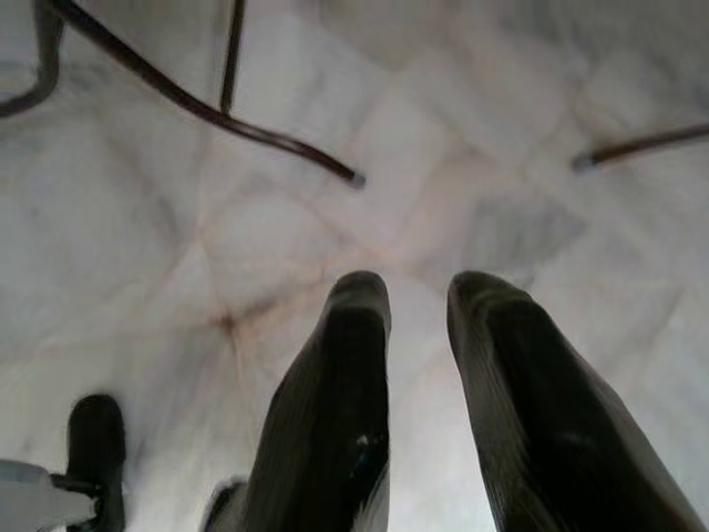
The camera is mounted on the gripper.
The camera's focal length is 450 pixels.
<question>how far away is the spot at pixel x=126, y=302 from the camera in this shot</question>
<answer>around 67.4 cm</answer>
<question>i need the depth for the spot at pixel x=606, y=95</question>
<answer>around 85.8 cm</answer>
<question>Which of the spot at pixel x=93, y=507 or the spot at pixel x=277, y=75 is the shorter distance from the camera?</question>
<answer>the spot at pixel x=93, y=507</answer>
